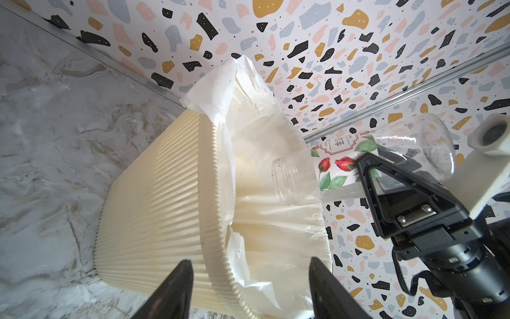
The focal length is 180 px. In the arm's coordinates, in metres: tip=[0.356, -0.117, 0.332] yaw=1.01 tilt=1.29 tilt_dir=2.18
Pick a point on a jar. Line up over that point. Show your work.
Jar: at (386, 149)
Going straight down, the gripper lands at: (223, 271)
Gap right in the picture ≈ 0.124 m
Gap up in the picture ≈ 0.113 m
Picture right, in the arm's axes = (cos(yaw), sin(yaw)) = (cos(1.01), sin(1.01)) = (0.532, 0.847)
Picture up, in the arm's axes = (-sin(yaw), cos(yaw)) = (-0.847, 0.532)
Move = gap right × picture right + gap up × picture up = 0.124 × (0.532, 0.847) + 0.113 × (-0.847, 0.532) = (-0.030, 0.165) m
Goal = tip + move = (0.356, -0.117) + (-0.030, 0.165) = (0.326, 0.048) m
Distance to move = √((-0.030)² + 0.165²) = 0.168 m
Lined up to begin with (within 0.02 m)? 0.168 ≥ 0.02, so no
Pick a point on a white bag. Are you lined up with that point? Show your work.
White bag: at (248, 116)
Going straight down, the gripper lands at: (223, 271)
Gap right in the picture ≈ 0.041 m
Gap up in the picture ≈ 0.179 m
Picture right, in the arm's axes = (cos(yaw), sin(yaw)) = (cos(1.01), sin(1.01)) = (0.532, 0.847)
Picture up, in the arm's axes = (-sin(yaw), cos(yaw)) = (-0.847, 0.532)
Move = gap right × picture right + gap up × picture up = 0.041 × (0.532, 0.847) + 0.179 × (-0.847, 0.532) = (-0.130, 0.130) m
Goal = tip + move = (0.356, -0.117) + (-0.130, 0.130) = (0.226, 0.013) m
Distance to move = √((-0.130)² + 0.130²) = 0.184 m
Lined up (within 0.02 m)? 0.184 ≥ 0.02, so no
